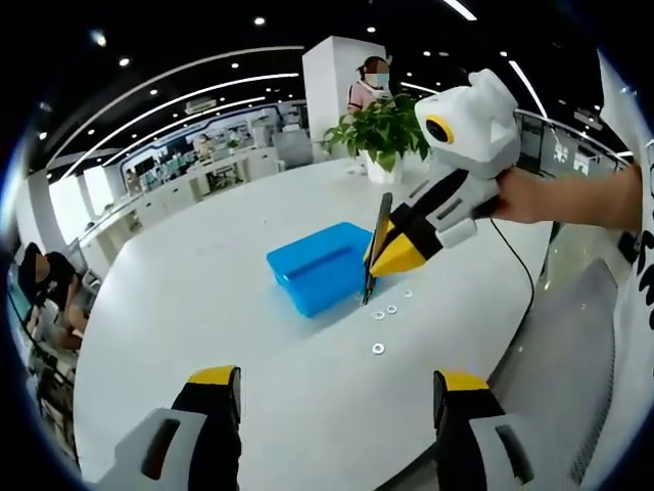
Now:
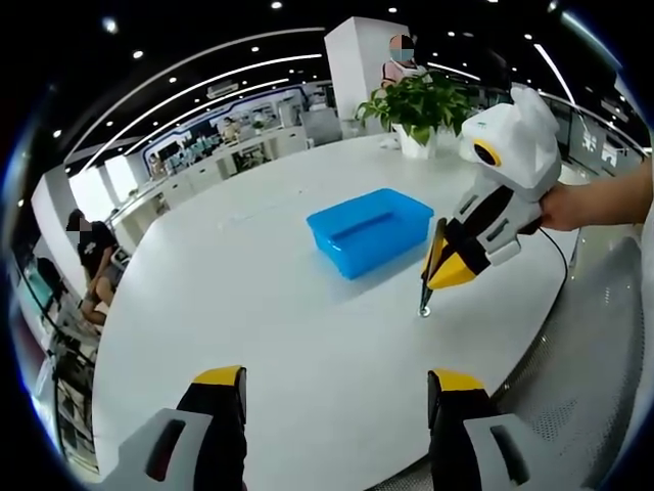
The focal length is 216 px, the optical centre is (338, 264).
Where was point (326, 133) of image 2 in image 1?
[297, 155]
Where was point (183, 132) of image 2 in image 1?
[160, 147]
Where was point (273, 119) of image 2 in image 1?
[247, 138]
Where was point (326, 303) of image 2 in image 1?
[285, 340]
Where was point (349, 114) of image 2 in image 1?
[321, 135]
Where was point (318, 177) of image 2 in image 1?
[283, 205]
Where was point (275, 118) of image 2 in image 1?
[249, 137]
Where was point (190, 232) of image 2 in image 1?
[160, 259]
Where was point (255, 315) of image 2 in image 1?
[220, 350]
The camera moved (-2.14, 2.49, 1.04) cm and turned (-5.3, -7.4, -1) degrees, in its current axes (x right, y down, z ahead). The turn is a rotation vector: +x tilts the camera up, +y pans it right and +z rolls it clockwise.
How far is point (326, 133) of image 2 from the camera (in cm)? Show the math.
Same point in image 1: (297, 155)
Lens distortion: too large to triangulate
Estimated depth ≈ 222.8 cm
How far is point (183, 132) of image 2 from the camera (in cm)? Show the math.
Same point in image 1: (160, 147)
Lens distortion: too large to triangulate
Estimated depth ≈ 347.3 cm
